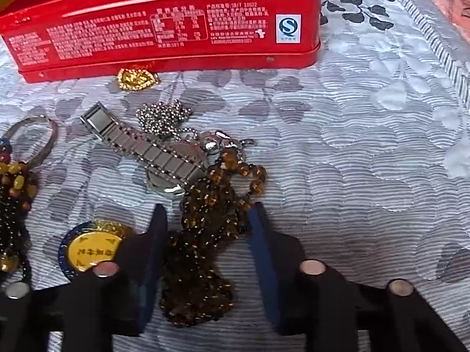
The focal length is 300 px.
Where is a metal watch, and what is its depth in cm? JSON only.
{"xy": [154, 154], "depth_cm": 14.9}
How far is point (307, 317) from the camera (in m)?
0.062
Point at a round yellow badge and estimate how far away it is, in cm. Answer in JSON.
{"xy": [90, 250], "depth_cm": 11.6}
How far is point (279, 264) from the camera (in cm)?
8.1
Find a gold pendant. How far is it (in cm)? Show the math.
Location: (137, 79)
Opposite edges: (117, 80), (159, 78)
Apparent size = sqrt((159 - 117)^2 + (80 - 78)^2) = 42 px
Physical size: about 2.9 cm
Distance from the camera = focal length * physical size / apparent size = 300 * 2.9 / 42 = 20.7 cm
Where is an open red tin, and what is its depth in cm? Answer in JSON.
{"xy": [159, 7], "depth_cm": 16.7}
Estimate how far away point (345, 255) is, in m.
0.106
